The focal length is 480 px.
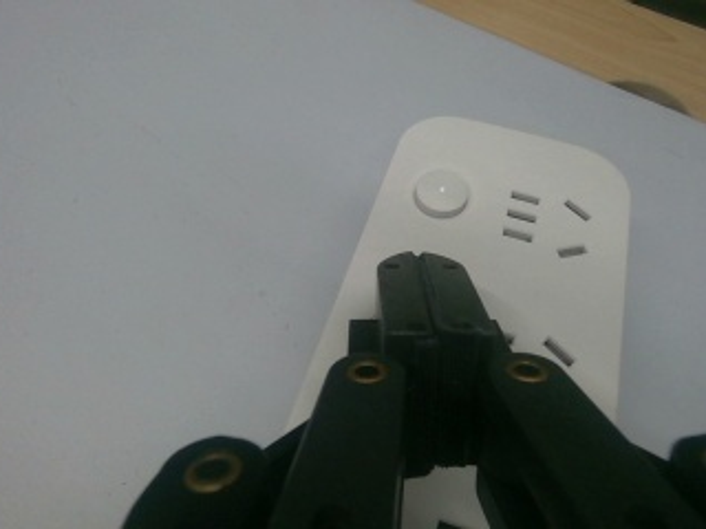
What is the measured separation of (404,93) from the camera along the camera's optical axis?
0.606 ft

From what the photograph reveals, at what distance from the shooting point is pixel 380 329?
0.273 feet

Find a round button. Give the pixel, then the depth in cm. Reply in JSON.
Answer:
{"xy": [440, 195], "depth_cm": 12.4}

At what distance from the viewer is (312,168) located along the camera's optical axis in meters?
0.167

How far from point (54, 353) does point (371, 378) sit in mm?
108

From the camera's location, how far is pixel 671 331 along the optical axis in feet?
0.464

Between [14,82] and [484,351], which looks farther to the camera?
[14,82]

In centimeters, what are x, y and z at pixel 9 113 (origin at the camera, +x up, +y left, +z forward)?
(5.7, 12.9, 18.1)

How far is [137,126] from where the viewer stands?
0.582ft

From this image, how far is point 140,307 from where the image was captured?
0.142 m

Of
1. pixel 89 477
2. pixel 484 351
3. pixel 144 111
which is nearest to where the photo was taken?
pixel 484 351

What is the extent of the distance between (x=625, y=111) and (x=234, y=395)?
0.578 ft

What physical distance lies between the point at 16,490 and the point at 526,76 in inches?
8.42

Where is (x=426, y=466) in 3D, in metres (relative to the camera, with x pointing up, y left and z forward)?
(-0.033, -0.012, 0.077)

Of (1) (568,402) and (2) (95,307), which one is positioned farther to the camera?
(2) (95,307)

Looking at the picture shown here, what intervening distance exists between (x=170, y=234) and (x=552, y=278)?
0.376 feet

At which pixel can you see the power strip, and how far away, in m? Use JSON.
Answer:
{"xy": [559, 221], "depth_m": 0.123}

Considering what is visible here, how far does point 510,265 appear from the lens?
11.6 centimetres

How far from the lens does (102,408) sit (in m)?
0.128
